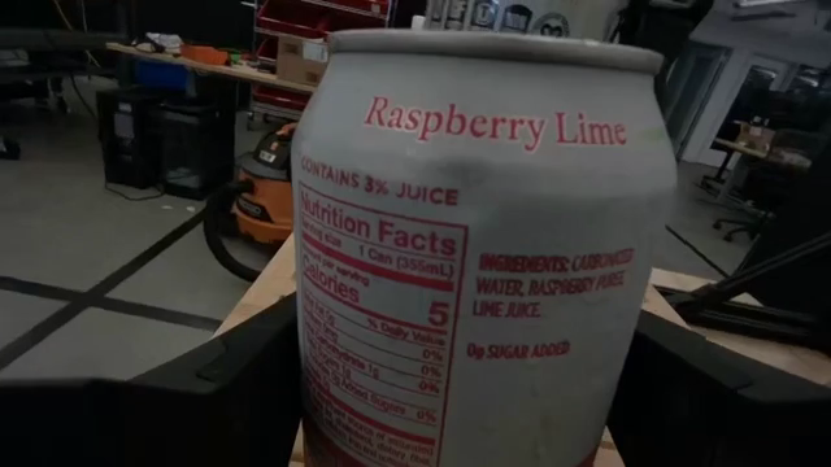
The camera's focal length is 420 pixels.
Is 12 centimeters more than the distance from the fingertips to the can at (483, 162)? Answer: Yes.
